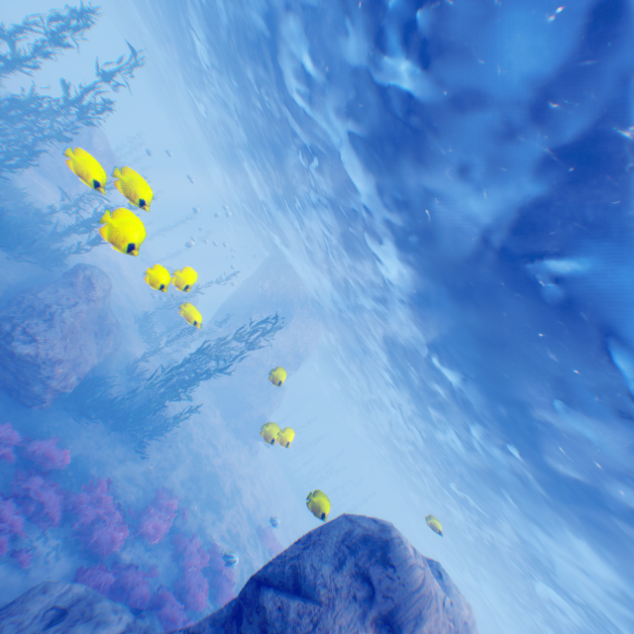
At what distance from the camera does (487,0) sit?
227 inches

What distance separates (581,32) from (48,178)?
1082 inches

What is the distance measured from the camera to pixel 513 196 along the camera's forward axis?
24.2ft

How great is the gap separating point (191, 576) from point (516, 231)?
48.4 ft

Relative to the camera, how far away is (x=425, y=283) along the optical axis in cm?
1254

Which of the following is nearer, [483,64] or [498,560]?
[483,64]

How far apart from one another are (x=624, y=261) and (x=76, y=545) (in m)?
15.4

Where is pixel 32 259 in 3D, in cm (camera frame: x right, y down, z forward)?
(-1194, -243, 1329)

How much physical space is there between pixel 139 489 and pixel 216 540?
14.1 ft

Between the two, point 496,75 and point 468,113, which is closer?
point 496,75

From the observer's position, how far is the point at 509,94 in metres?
6.29

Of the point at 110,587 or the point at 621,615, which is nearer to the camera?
the point at 110,587

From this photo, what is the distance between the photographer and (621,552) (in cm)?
1102

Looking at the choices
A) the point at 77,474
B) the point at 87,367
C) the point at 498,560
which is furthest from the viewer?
the point at 498,560

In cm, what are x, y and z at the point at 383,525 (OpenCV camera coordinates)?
(135, 421, 639)

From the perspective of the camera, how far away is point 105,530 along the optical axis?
992 cm

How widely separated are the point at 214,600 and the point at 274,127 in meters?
21.2

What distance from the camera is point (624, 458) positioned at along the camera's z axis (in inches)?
342

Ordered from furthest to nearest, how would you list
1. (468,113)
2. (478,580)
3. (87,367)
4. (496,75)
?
(478,580), (87,367), (468,113), (496,75)

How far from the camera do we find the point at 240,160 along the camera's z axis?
2675 centimetres

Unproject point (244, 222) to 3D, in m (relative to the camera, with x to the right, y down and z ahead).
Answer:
(-9.62, -12.50, 41.88)

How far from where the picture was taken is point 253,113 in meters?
18.5

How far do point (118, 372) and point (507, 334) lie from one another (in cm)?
1709
